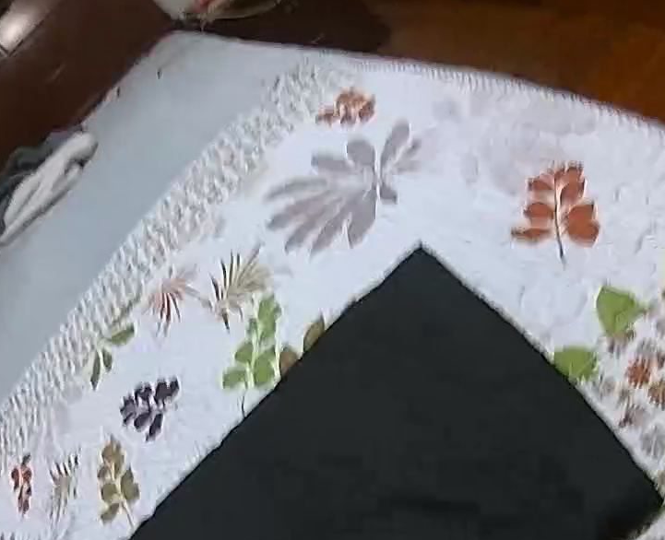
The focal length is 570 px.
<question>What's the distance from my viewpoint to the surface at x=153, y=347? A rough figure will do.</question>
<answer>Approximately 56 centimeters.</answer>
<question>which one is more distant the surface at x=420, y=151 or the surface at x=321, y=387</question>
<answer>The surface at x=420, y=151 is deeper.</answer>
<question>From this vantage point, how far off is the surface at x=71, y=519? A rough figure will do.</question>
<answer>Depth: 48 centimeters.</answer>
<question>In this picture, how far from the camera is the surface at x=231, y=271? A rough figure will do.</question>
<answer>That's 55 centimeters.</answer>
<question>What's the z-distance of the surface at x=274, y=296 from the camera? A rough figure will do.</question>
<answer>The surface at x=274, y=296 sits about 48 centimeters away.</answer>
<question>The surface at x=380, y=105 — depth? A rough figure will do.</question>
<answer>I'd estimate 59 centimeters.</answer>
